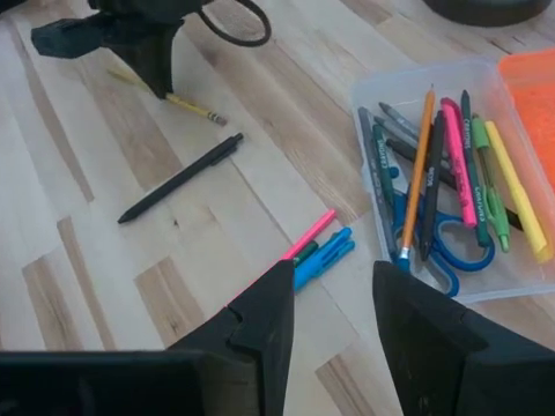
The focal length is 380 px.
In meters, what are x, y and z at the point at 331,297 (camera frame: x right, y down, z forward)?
(0.044, 0.072, 0.301)

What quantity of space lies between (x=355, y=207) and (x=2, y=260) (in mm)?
337

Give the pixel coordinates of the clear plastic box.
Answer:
[471,283]

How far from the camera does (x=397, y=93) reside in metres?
0.360

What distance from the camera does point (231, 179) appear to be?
0.366 metres

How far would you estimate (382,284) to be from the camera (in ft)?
0.307

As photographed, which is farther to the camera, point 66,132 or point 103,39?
point 66,132

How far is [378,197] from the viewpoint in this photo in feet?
1.010

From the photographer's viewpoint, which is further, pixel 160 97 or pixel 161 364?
pixel 160 97

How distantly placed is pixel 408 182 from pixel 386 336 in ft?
0.844

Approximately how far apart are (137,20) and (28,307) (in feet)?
0.928

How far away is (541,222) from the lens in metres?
0.274

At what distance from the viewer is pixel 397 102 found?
36.6 cm

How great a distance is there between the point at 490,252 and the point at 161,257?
275mm

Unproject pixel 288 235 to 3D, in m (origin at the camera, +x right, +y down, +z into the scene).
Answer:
(0.010, 0.024, 0.331)

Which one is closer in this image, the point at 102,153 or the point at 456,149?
the point at 456,149

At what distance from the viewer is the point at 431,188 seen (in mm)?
302

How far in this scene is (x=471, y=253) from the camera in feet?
0.951
